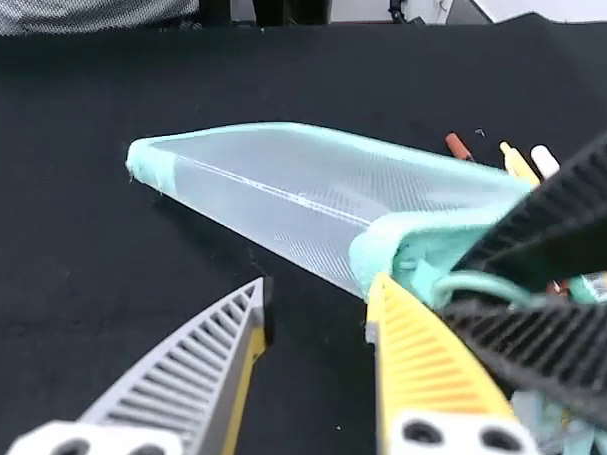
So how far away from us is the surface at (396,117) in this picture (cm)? The range from the camera to the surface at (396,117) is 36.0 centimetres.
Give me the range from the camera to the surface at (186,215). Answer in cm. From the lens, the surface at (186,215) is about 29.0 centimetres away.
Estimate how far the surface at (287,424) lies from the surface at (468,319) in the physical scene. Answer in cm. The surface at (468,319) and the surface at (287,424) sit about 14.5 centimetres from each other.
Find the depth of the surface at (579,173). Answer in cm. From the viewpoint of this photo, the surface at (579,173) is 9.8 centimetres away.
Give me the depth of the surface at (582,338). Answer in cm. Relative to the camera, the surface at (582,338) sits at a depth of 8.0 centimetres.
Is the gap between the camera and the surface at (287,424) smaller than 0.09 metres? No.
